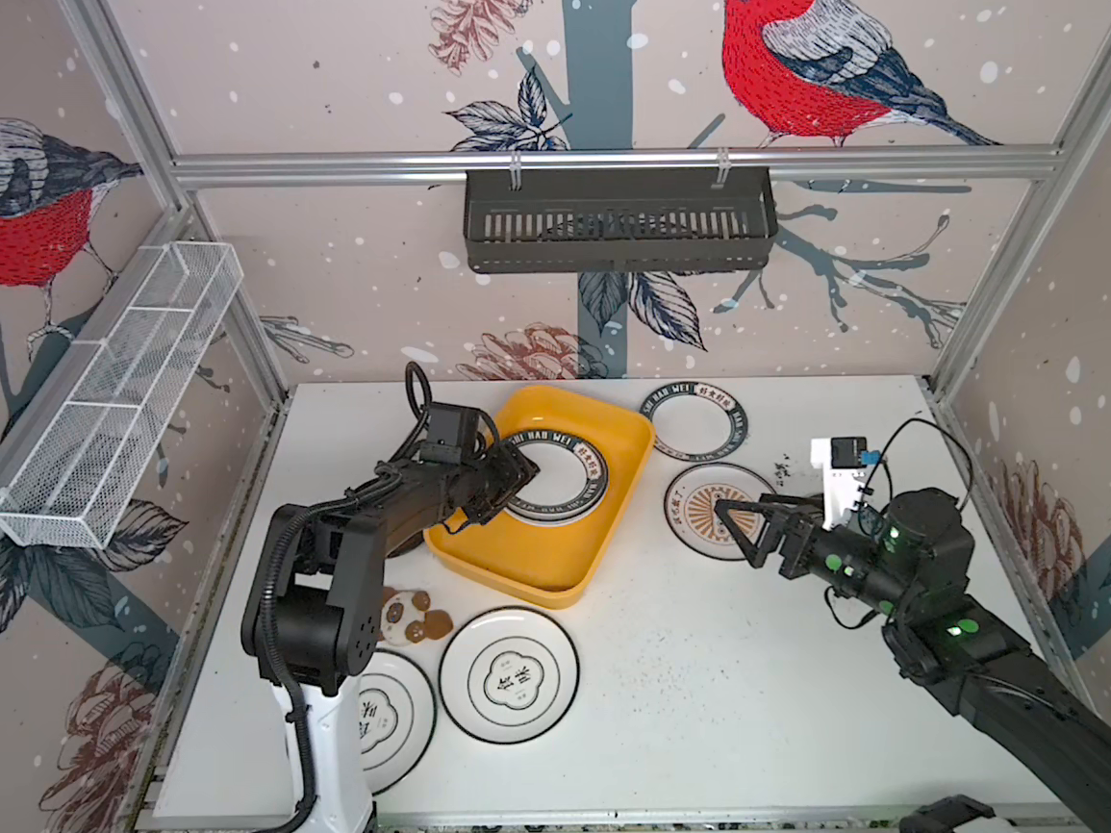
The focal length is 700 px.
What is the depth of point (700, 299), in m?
1.151
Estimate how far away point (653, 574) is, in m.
0.992
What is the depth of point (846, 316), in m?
1.173
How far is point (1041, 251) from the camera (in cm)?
102.2
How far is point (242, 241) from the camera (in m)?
1.052
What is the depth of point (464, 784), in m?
0.819
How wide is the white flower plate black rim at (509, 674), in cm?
18.1
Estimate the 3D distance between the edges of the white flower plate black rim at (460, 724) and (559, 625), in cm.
17.3
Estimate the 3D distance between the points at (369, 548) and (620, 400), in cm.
70.4
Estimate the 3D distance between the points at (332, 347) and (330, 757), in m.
0.780
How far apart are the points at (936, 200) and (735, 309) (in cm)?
32.3
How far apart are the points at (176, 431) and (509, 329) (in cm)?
52.4
